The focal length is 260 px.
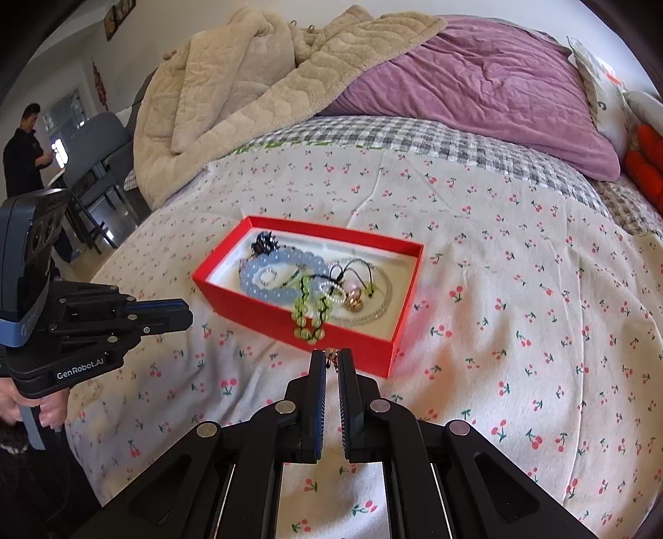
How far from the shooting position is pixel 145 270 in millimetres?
319

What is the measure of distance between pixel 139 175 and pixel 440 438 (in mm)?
972

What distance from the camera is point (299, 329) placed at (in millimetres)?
152

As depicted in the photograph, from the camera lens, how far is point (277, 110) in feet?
1.670

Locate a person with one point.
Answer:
(25, 154)

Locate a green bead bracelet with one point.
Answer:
[309, 317]

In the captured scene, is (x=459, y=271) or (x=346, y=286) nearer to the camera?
(x=346, y=286)

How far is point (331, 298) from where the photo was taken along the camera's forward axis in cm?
18.6

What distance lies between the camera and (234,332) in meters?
0.222

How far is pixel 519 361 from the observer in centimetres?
15.5

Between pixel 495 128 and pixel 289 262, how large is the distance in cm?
53.3

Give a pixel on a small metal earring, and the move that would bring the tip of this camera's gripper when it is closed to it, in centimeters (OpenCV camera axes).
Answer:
[332, 355], offset (-0.1, -0.6, -0.9)

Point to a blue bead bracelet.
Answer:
[274,278]

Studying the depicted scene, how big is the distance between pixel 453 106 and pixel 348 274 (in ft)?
1.693

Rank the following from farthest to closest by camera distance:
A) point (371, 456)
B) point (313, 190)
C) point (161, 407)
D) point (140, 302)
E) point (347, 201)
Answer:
point (313, 190) > point (347, 201) > point (161, 407) > point (140, 302) > point (371, 456)

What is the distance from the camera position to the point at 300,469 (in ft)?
0.480

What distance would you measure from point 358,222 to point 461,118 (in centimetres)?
41.4

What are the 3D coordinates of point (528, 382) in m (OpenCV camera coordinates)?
(0.149, 0.069, 0.143)

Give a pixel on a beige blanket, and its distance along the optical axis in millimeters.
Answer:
[249, 83], 583 millimeters

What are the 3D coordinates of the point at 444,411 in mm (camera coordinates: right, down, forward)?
(74, 79, 144)

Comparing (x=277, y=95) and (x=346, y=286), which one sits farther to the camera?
(x=277, y=95)

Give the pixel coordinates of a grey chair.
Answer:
[91,149]

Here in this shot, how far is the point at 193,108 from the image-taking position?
51.8 cm
